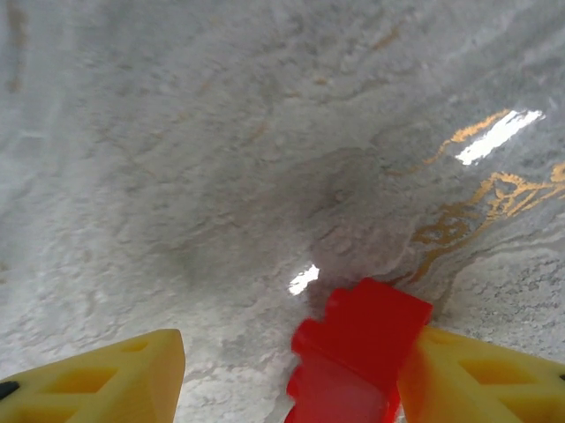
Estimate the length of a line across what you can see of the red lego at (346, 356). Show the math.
Real span ≈ 2.8 cm
Edge pixels: (292, 338), (398, 374)
Apparent span = sqrt((398 - 292)^2 + (374 - 338)^2) = 112 px
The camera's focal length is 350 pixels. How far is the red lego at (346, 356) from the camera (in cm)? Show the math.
Distance = focal length * real span / apparent span = 350 * 2.8 / 112 = 8.7 cm
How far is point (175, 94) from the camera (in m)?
0.085
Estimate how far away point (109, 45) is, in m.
0.083
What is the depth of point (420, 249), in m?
0.090
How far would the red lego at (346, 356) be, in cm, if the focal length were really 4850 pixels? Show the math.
Distance = focal length * real span / apparent span = 4850 * 2.8 / 112 = 121.2 cm
